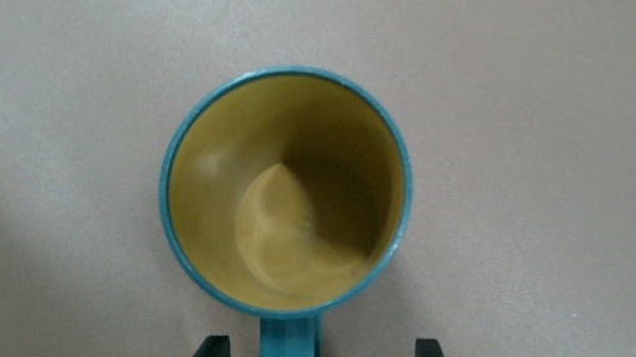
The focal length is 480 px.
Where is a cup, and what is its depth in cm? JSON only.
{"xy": [287, 183], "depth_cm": 24.7}
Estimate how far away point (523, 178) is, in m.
0.26
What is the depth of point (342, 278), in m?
0.23
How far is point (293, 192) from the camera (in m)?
0.25
